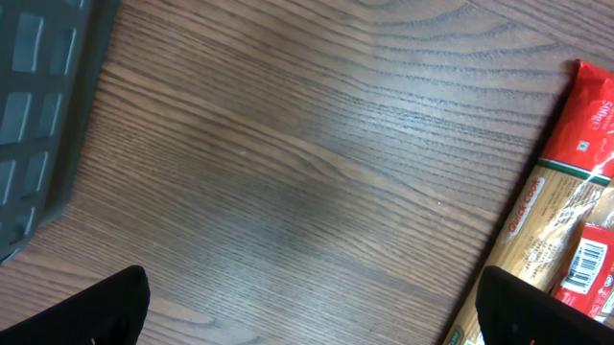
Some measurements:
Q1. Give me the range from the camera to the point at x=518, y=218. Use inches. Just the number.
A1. 8

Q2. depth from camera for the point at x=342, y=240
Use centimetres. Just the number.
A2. 23

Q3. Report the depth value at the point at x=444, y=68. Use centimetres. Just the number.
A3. 21

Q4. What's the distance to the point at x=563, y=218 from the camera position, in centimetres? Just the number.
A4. 20

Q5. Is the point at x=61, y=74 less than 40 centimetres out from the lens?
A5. yes

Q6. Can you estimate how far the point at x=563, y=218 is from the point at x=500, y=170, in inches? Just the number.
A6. 2

